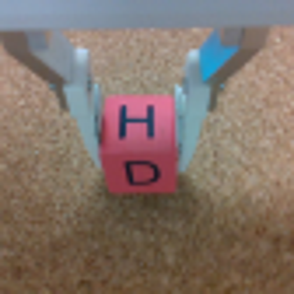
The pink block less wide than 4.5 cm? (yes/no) Yes.
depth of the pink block Roughly 17.1 cm.
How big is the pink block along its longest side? That's around 5.1 cm.
